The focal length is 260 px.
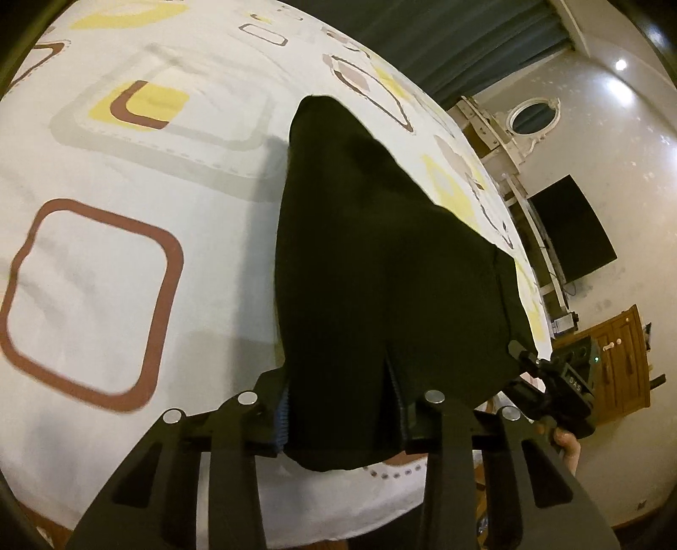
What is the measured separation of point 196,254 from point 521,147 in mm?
3086

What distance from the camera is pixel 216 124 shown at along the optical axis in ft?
0.555

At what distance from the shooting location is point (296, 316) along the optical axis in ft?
0.355

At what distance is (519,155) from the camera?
1.979 meters

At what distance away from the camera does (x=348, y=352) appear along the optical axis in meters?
0.103

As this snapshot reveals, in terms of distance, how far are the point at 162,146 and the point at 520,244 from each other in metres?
1.167

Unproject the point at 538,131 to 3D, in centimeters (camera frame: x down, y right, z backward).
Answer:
(-162.7, 211.8, -180.7)

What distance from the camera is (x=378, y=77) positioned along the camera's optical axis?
0.611 m

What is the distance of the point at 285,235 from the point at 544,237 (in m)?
2.249

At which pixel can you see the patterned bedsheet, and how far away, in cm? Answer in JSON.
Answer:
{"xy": [127, 296], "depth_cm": 9.4}

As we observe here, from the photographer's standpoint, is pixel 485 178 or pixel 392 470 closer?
pixel 392 470

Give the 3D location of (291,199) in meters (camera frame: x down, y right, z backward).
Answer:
(-0.046, -0.027, -0.137)

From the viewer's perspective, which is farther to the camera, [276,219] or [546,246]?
[546,246]

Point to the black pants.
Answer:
(381, 262)

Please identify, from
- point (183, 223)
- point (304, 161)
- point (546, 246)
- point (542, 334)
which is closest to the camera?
point (183, 223)

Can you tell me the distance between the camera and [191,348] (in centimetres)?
10.7

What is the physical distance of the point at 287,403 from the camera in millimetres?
85

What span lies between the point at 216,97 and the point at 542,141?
10.057ft

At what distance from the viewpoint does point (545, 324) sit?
0.733 metres
